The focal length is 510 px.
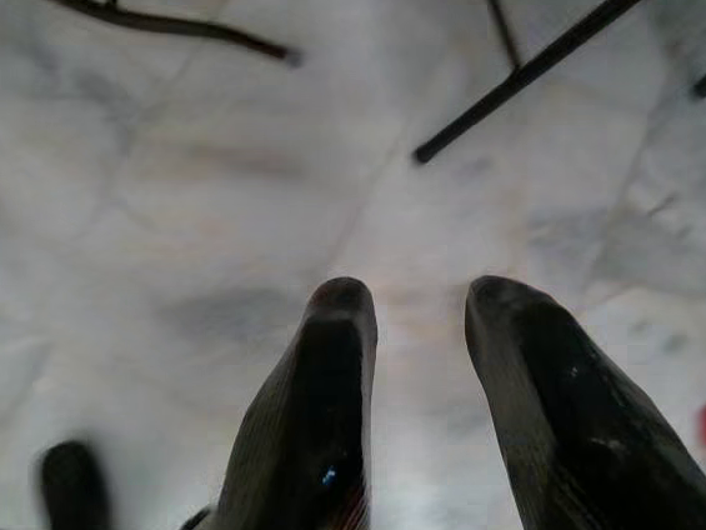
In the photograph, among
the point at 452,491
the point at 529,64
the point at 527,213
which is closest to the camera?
the point at 529,64

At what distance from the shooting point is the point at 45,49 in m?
0.813

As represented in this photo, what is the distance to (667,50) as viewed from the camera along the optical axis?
0.804 metres

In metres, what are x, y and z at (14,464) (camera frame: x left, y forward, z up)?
(0.416, 0.637, -0.245)

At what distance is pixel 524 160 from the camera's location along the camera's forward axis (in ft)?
2.457

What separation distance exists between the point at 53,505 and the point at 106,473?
6.5 centimetres

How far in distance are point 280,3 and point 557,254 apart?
59.1cm

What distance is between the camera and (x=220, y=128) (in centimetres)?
76.3

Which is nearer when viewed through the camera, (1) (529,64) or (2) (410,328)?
(1) (529,64)

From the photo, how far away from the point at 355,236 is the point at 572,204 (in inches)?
12.81

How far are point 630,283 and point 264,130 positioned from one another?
0.579 meters

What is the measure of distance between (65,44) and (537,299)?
0.945 meters

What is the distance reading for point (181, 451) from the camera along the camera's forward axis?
63.8 centimetres

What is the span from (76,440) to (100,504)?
8.3 centimetres

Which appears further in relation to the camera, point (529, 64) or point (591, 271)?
point (591, 271)

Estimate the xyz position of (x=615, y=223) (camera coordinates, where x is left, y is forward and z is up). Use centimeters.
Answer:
(-38.6, 73.3, 6.2)

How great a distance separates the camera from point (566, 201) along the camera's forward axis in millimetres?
734

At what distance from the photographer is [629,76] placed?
79.6 centimetres

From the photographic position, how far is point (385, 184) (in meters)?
0.724

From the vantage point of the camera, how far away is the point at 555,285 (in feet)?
2.261

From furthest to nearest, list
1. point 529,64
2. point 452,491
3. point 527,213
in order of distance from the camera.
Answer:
point 527,213 → point 452,491 → point 529,64

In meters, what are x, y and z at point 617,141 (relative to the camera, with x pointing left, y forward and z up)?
(-0.411, 0.771, 0.191)
